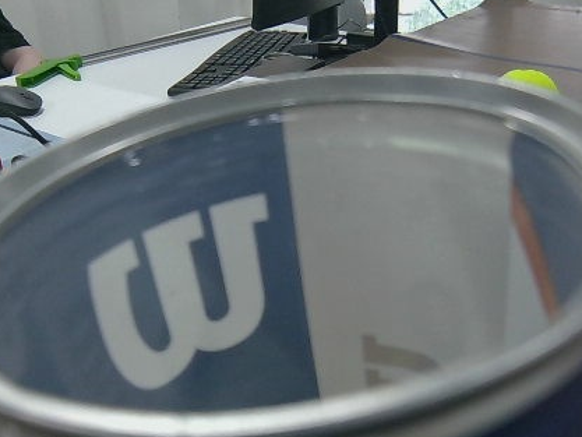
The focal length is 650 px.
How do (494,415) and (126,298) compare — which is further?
(126,298)

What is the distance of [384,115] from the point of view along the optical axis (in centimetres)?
16.4

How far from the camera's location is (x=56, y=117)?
1.045 metres

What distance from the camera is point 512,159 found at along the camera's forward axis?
15.5 centimetres

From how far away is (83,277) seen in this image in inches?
5.86

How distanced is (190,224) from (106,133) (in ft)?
0.100

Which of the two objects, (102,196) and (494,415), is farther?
(102,196)

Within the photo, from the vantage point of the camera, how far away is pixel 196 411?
0.568 feet

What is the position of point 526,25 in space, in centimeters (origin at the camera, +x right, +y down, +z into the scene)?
(37.9, -31.0, 106.4)

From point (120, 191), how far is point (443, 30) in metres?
0.982

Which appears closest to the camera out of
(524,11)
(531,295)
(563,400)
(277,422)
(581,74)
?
(277,422)

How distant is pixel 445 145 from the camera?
0.524ft

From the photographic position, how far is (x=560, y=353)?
0.319 ft

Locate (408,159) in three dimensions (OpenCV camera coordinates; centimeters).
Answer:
(2.9, -1.5, 16.3)

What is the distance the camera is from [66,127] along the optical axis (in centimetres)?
100.4

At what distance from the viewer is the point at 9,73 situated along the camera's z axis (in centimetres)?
157.6

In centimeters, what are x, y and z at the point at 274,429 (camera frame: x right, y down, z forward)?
(-0.2, 2.5, 7.7)

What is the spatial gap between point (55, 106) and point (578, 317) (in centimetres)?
110.5

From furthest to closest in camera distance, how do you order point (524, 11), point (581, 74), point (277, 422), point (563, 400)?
point (524, 11) → point (581, 74) → point (563, 400) → point (277, 422)

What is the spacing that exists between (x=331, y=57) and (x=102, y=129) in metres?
1.039

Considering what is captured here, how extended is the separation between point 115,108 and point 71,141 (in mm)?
972

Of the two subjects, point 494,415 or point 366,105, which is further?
point 366,105
